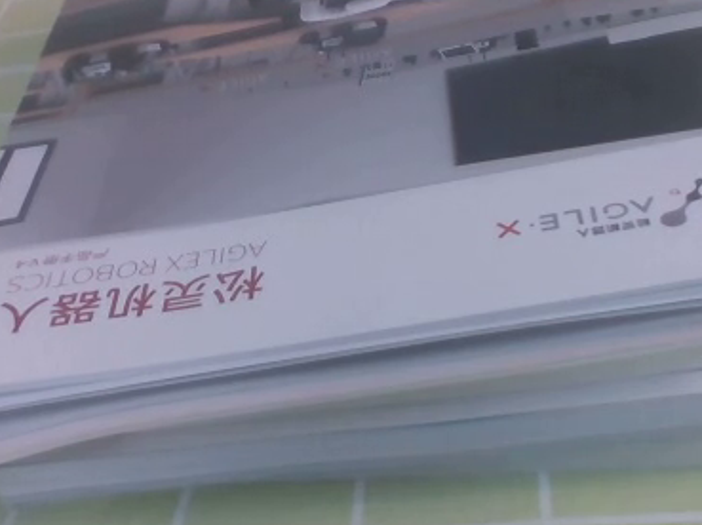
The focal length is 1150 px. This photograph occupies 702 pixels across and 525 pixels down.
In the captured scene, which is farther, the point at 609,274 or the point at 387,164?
the point at 387,164

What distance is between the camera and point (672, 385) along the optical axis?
0.865 feet

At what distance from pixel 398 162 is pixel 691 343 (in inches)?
3.59

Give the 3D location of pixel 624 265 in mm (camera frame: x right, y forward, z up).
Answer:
(60, 251, -1)

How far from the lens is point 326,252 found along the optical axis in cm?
27.7

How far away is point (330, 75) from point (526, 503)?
0.14 m

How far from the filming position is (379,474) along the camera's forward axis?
0.29 m

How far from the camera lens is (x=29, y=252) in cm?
30.2

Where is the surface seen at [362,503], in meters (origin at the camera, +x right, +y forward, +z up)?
(0.003, 0.292, -0.062)

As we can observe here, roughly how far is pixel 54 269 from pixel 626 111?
0.15 metres

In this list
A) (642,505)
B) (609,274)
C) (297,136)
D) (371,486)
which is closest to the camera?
(609,274)

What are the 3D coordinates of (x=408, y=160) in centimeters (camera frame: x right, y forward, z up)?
(1.5, 29.9, 2.6)

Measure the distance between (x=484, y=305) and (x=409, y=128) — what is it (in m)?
0.08

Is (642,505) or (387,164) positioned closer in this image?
(642,505)

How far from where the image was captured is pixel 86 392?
0.26 metres

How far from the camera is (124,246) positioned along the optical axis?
0.970 feet

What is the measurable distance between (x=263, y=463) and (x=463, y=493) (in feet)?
0.17

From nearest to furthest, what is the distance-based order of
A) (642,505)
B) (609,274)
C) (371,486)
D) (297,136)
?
(609,274), (642,505), (371,486), (297,136)

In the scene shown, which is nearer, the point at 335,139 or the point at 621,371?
the point at 621,371

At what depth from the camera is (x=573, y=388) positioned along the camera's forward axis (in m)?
0.27

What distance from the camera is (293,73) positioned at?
349 mm

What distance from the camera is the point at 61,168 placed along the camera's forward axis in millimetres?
332

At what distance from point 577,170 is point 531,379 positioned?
5.4 centimetres
